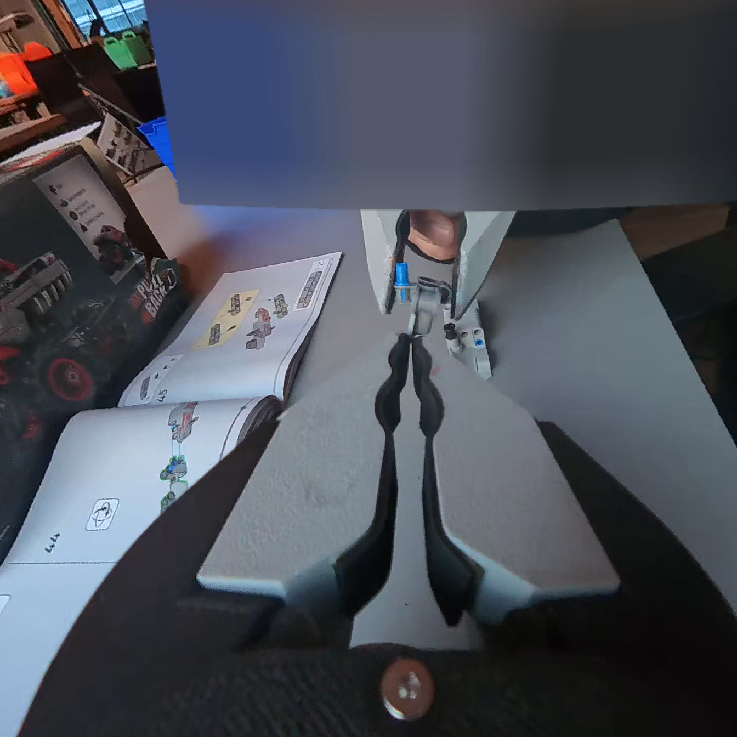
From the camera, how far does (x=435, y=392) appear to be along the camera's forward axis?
10.4 cm

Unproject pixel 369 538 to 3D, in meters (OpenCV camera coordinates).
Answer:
(0.001, 0.028, 0.071)

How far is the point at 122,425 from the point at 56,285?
0.352 ft

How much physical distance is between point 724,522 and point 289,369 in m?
0.246

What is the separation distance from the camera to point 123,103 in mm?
2772

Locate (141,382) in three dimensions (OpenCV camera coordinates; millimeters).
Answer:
(-159, 11, 336)

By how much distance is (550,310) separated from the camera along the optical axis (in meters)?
0.283

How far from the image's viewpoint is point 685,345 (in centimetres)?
34.7

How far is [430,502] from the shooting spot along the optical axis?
77 millimetres

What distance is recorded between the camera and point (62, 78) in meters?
3.950

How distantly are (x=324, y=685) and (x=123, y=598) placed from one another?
1.32 inches

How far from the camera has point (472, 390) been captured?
0.103 metres

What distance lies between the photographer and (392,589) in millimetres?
180

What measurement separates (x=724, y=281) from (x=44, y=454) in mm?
519

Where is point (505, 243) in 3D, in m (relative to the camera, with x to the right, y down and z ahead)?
(0.117, -0.103, 0.361)

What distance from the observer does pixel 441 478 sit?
80mm
